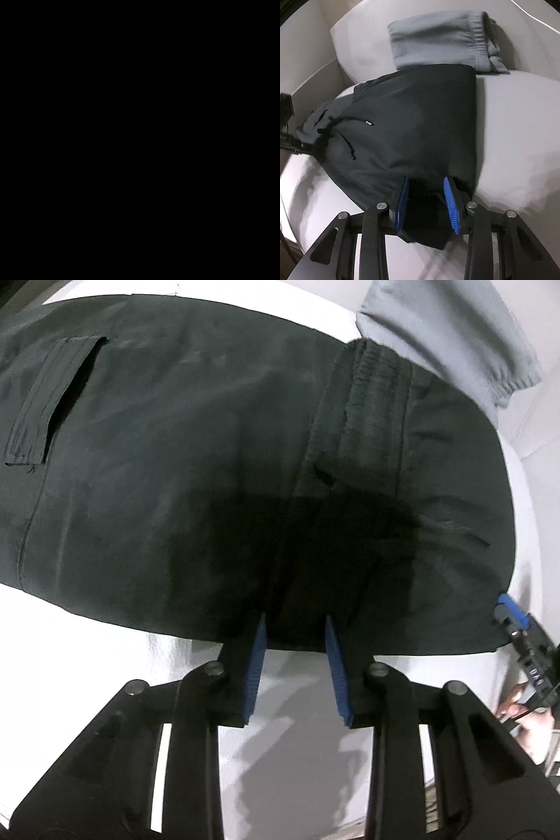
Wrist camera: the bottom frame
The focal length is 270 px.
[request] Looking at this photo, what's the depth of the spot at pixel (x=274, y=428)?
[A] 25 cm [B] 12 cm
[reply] B
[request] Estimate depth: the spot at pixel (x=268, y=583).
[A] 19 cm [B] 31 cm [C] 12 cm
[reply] C
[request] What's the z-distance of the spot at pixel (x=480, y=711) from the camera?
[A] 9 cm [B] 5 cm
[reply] B
